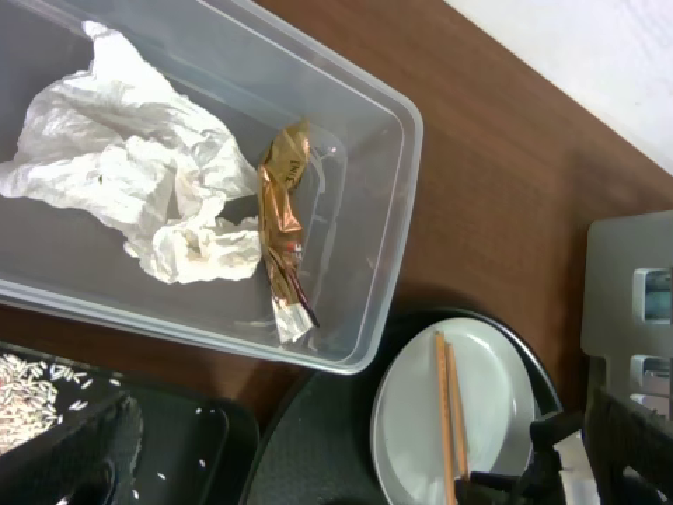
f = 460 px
What's the spacing between the jaw tips and the white tissue at (121, 146)?
(1) 444 mm (2) 239 mm

(2)

How far in the gripper's pointing direction does the gold wrapper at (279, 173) lie beyond the fingertips?
(1) 249 mm (2) 432 mm (3) 144 mm

(1)

